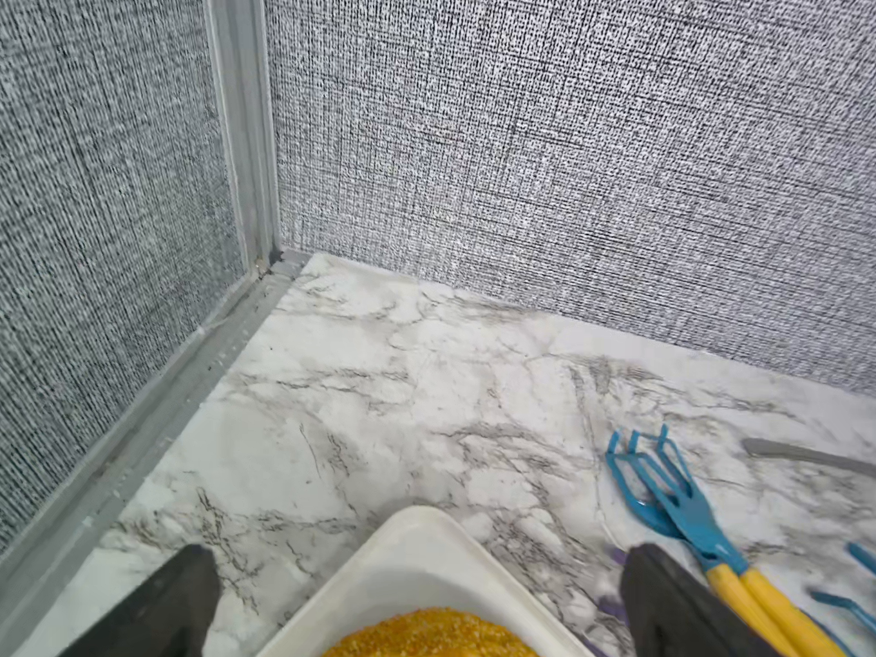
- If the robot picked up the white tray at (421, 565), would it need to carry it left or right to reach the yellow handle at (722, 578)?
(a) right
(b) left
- a
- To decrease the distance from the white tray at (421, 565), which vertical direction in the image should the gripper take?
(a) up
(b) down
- b
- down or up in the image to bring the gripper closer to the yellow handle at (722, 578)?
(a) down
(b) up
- a
